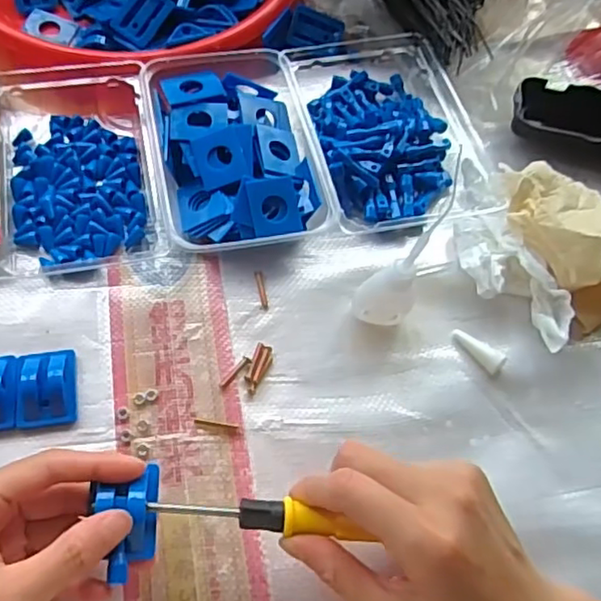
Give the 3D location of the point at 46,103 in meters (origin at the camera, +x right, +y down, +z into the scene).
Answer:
(-0.198, -0.153, 0.450)

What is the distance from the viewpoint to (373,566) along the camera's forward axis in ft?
1.015

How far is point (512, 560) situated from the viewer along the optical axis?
30.0 cm

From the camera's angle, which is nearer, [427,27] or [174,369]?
[174,369]

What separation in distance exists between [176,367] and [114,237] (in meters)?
0.102

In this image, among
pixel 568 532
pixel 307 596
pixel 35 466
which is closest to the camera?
pixel 35 466

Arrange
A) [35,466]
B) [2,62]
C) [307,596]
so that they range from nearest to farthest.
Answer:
[35,466] → [307,596] → [2,62]

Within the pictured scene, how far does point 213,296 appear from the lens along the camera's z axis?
0.400 meters

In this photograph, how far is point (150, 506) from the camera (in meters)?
0.298

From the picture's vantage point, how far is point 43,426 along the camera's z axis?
34.7 centimetres

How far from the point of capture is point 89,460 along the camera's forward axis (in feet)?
0.955

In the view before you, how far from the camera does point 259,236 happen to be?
15.60 inches

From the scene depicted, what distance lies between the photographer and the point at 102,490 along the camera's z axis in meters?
0.295

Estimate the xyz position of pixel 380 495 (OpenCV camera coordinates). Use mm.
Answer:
(34, 85, 282)

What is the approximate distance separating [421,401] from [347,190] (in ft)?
0.499

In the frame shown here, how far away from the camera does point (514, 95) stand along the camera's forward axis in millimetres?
488

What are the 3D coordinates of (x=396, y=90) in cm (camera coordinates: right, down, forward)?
(7.6, -17.0, 49.7)

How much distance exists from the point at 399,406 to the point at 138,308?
0.172 m

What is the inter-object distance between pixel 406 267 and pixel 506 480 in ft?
0.448

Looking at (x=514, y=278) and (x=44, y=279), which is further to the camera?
(x=514, y=278)

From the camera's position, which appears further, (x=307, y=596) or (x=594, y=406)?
(x=594, y=406)

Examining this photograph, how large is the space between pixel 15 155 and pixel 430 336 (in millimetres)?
315

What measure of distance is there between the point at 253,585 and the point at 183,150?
0.273 meters
